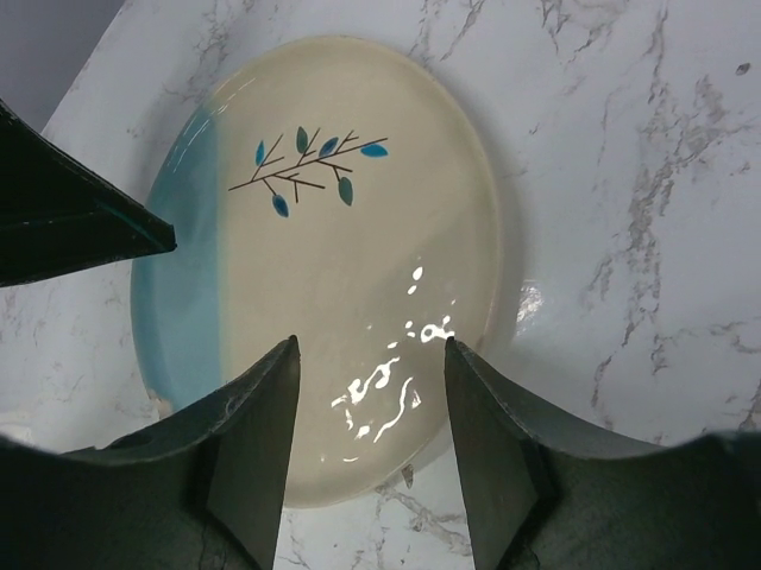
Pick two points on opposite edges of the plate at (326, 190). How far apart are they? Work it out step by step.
Actual size ≈ 16.8 cm
Edge pixels: (228, 380), (454, 102)
Size in pixels = √((454 − 228)² + (380 − 102)²) = 358 px
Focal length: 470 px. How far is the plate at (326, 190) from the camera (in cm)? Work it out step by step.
Distance = focal length × actual size / size in pixels = 470 × 16.8 / 358 = 22.1 cm
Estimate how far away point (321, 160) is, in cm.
21.6
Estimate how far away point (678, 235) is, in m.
0.14
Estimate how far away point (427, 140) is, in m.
0.19
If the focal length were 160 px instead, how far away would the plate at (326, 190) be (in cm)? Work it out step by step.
Distance = focal length × actual size / size in pixels = 160 × 16.8 / 358 = 7.5 cm
